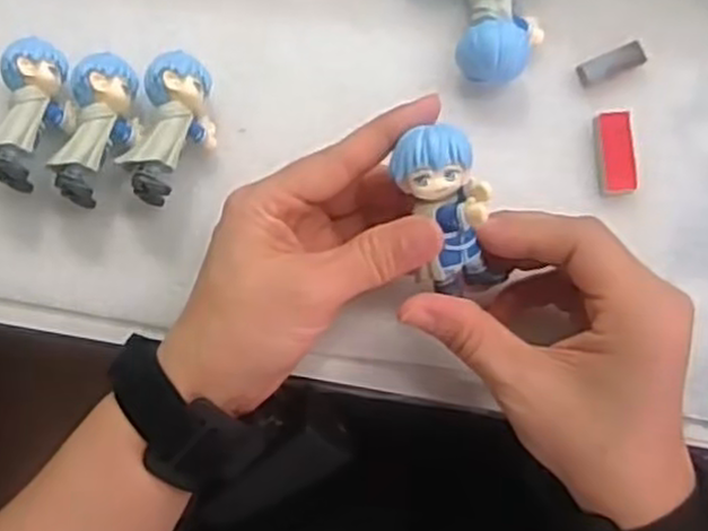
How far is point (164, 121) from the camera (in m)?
0.33
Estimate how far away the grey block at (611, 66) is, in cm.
34.4
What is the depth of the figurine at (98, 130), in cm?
34.3
